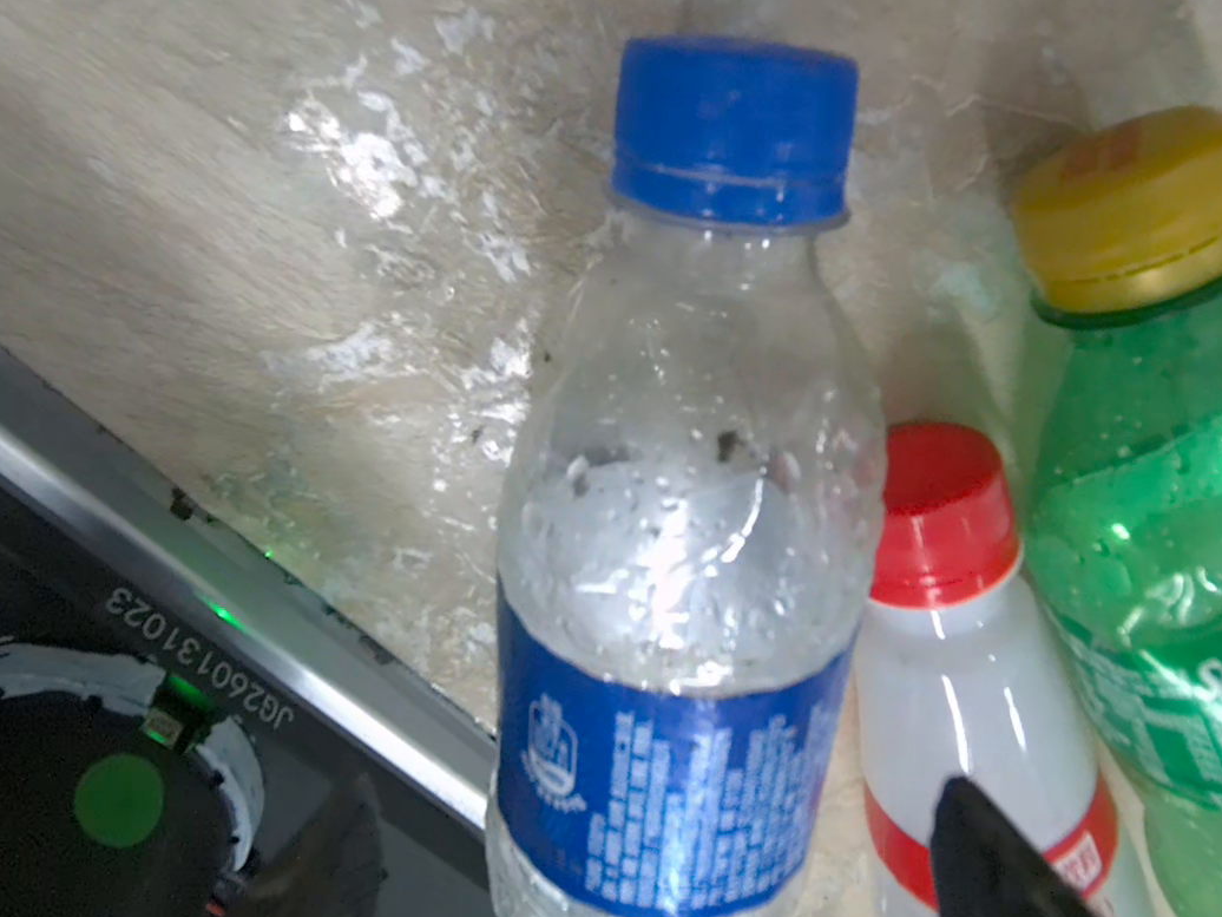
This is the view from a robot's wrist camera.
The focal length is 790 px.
Question: Report the depth value at the blue cap. Round it.
Answer: 4 inches.

Question: how long is the thing, the blue cap
Round it.
Answer: 1 inch.

